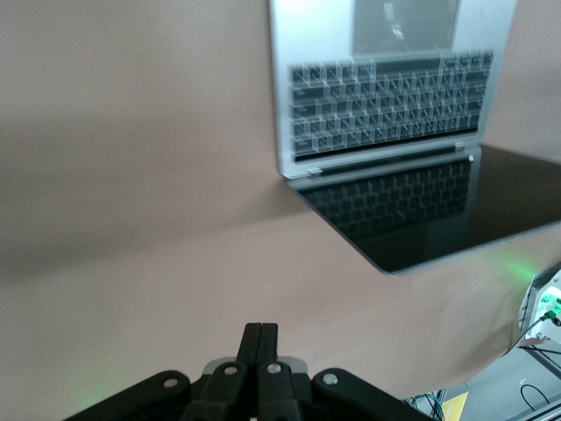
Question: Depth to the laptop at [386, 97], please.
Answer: 15.9 inches

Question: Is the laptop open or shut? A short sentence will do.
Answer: The laptop is open.

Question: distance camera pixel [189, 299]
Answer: 17.1 inches

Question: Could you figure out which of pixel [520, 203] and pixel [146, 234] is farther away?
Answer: pixel [146, 234]

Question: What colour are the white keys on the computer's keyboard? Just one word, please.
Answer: Black

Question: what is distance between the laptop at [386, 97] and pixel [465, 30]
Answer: 4.9 inches

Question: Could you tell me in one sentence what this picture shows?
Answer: A silver laptop sits on a pale tabletop, seen upside down from above a black robotic gripper, with some cables and glowing green lights at the right edge.

